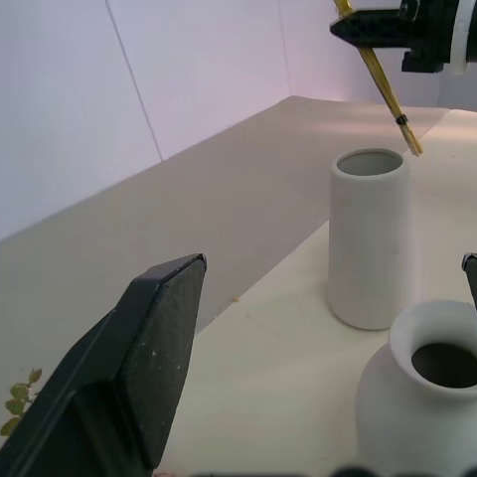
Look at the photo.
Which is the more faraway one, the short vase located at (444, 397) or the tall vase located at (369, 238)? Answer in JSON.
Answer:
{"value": "tall vase"}
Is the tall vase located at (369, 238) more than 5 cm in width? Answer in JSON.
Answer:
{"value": true}
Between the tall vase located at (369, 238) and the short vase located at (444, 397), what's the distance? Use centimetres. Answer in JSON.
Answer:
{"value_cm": 15.5}
